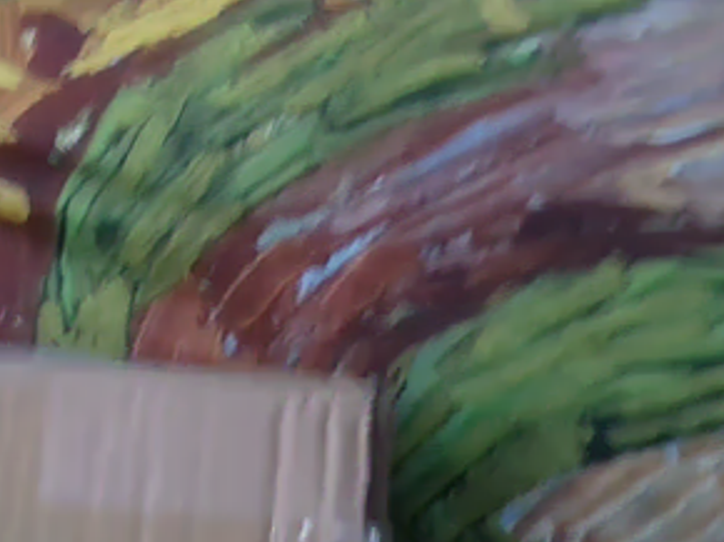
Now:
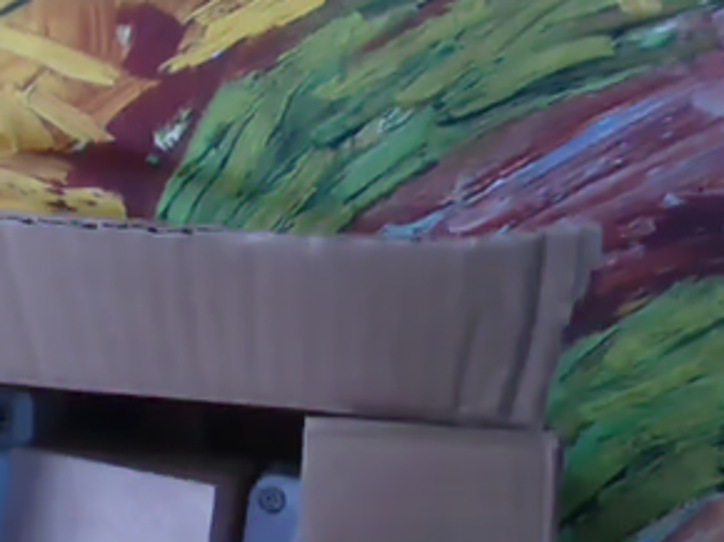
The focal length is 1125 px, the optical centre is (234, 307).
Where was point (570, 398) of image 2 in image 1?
[442, 381]
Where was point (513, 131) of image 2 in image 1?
[392, 135]
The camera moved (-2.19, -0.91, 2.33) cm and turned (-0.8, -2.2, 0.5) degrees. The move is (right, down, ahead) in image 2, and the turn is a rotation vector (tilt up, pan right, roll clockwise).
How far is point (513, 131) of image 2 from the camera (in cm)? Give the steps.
Match in image 1: (392, 135)
Lens distortion: small
Without the rotation = (392, 135) rotated by (0.8, 2.2, -0.5) degrees = (435, 116)
Shift in x = 435 - 513 = -78 px
Pixels from centre = 435 - 234 = 201 px
Depth = (focal length * move right - pixels from centre * move ahead) / shift = (1125 * (-2.19) - 201 * 2.33) / (-78) = (-2463.75 - 468.33) / (-78) = -2932.08 / (-78) = 37.6 cm
